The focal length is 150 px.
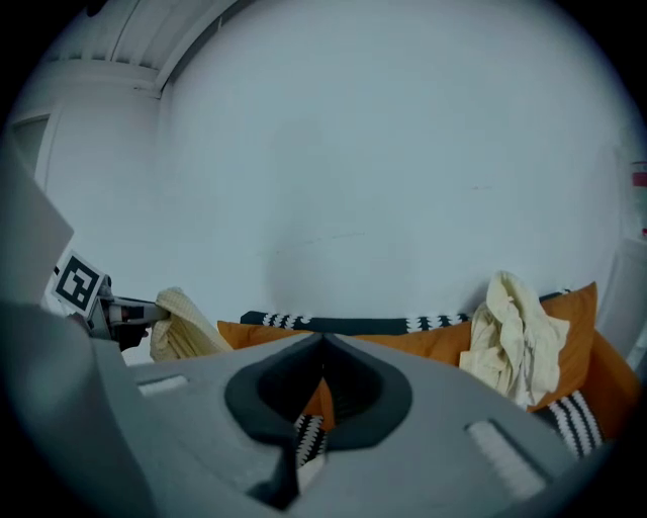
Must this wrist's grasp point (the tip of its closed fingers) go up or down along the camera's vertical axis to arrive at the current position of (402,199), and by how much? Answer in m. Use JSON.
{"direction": "up", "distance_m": 0.210}

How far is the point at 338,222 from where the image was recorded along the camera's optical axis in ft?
1.467

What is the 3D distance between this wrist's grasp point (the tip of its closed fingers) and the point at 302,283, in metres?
0.463

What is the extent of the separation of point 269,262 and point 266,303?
21.2 cm

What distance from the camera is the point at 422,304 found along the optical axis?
420mm

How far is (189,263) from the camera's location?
0.891 meters

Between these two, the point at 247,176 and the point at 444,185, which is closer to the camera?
the point at 444,185

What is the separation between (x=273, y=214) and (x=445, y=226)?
0.543m

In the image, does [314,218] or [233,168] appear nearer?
[314,218]

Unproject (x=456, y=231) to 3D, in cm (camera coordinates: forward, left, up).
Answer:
(33.0, -35.2, 7.4)

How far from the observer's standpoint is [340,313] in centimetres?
53.9

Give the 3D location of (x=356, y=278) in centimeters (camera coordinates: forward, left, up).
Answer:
(47.9, -10.1, -6.3)

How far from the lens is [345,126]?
0.351m

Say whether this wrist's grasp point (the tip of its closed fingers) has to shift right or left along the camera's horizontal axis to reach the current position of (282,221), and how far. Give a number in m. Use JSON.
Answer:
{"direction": "left", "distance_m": 0.142}

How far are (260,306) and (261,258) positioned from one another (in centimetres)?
25.4

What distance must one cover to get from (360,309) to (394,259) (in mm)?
208

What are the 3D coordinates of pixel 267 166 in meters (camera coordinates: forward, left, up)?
(0.473, 0.204, 0.328)

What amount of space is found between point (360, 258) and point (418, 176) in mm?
280

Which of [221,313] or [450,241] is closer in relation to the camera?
[450,241]

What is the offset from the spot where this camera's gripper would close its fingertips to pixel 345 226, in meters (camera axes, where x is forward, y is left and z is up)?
(0.337, -0.067, 0.150)

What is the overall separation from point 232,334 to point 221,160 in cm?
75.8

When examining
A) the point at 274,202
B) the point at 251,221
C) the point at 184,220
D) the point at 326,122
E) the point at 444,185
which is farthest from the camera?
the point at 184,220

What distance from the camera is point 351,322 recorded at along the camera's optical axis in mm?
514

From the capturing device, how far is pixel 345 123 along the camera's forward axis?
348mm

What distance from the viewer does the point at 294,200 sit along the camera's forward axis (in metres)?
0.476

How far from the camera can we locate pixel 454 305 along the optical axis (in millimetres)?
380

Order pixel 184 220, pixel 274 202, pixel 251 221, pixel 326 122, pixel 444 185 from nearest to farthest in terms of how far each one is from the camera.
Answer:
pixel 444 185 → pixel 326 122 → pixel 274 202 → pixel 251 221 → pixel 184 220
